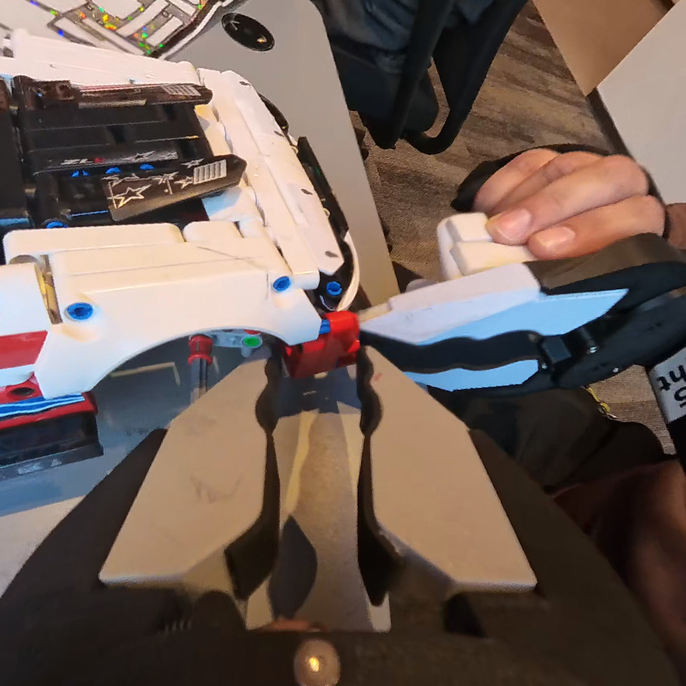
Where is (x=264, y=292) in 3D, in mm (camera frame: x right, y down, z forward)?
(-22, -12, 108)

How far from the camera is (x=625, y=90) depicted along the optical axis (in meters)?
2.467

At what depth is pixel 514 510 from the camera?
7.3 cm

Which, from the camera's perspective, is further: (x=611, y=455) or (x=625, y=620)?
(x=611, y=455)

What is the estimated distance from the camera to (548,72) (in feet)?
8.502

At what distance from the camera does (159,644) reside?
0.152ft

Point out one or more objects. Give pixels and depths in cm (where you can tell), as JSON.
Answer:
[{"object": "grey table", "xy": [308, 81], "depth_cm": 29.0}, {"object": "dark chair", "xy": [437, 40]}]

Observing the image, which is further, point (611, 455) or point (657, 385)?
point (611, 455)

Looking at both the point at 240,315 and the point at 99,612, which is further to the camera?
the point at 240,315

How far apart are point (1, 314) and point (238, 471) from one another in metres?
0.059

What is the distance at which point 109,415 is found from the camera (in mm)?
138

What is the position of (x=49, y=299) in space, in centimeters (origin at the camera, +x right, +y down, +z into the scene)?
(-6.6, -0.9, 8.7)

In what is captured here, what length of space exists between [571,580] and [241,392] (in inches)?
3.16

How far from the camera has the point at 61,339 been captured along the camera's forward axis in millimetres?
87

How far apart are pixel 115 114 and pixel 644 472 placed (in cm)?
36.3

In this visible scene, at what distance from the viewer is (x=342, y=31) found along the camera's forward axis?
751 millimetres

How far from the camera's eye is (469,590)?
0.059 meters

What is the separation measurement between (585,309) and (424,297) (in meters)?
0.064
